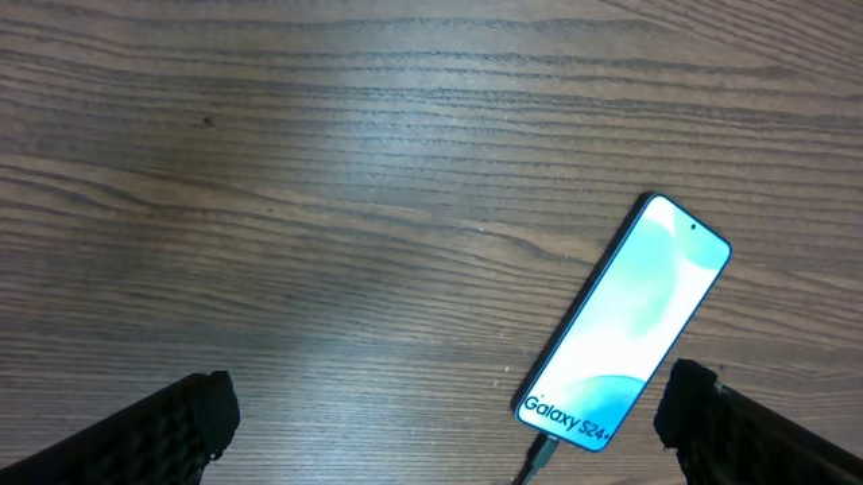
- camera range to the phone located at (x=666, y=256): 25.6 cm
